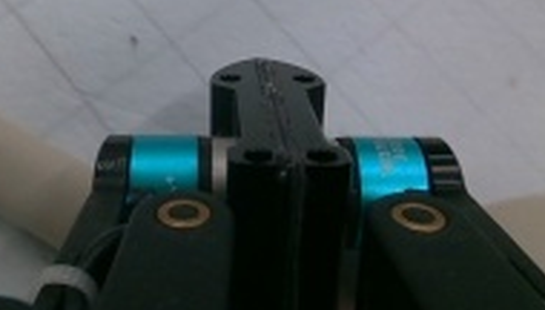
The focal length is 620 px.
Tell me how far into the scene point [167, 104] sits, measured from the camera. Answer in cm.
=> about 11 cm
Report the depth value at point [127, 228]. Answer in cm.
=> about 7 cm
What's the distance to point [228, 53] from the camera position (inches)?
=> about 5 in
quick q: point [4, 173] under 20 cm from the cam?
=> yes
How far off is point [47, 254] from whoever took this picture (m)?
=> about 0.10 m
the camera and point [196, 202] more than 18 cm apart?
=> no
